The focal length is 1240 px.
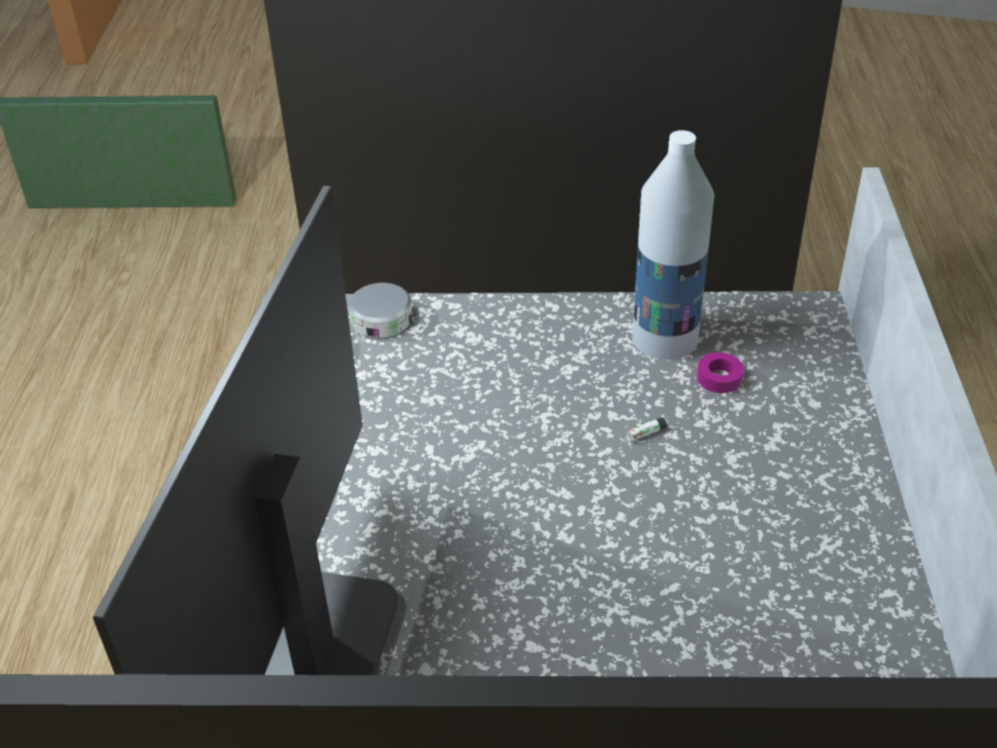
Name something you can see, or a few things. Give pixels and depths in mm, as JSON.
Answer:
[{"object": "battery", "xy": [646, 429], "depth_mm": 1533}]

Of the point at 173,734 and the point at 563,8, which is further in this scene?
the point at 563,8

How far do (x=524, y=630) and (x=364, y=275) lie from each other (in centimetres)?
98.3

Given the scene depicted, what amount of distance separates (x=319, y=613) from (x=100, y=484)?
1.315 metres

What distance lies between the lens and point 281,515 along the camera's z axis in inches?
43.66

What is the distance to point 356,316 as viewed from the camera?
168.0 cm

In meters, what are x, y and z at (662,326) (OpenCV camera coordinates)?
(0.212, -0.061, 1.611)

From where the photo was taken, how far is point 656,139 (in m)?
1.972

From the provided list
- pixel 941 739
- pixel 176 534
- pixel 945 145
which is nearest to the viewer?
pixel 941 739

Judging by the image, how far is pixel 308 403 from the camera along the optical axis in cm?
122.7

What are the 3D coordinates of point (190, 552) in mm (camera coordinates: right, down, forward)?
(-241, 140, 973)

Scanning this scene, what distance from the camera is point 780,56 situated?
187.3cm

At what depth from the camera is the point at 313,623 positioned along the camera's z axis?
1239 mm

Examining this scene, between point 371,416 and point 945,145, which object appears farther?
point 945,145

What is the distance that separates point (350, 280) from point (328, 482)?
89.2cm

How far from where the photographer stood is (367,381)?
1.629 metres

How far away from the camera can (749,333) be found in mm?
1683

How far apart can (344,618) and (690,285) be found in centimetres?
60.3
